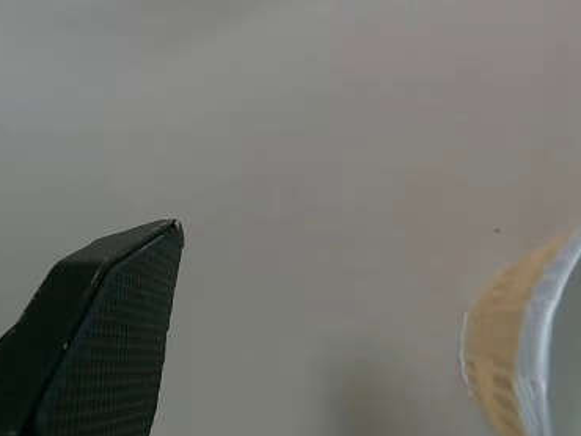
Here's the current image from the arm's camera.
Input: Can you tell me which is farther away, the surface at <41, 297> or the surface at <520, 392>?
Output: The surface at <520, 392>.
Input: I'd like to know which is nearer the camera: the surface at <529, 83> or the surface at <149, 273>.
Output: The surface at <149, 273>.
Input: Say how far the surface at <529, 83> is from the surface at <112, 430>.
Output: 15.7 cm.
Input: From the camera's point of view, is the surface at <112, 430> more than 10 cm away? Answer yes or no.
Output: No.
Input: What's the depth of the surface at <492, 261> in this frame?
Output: 17.5 cm.
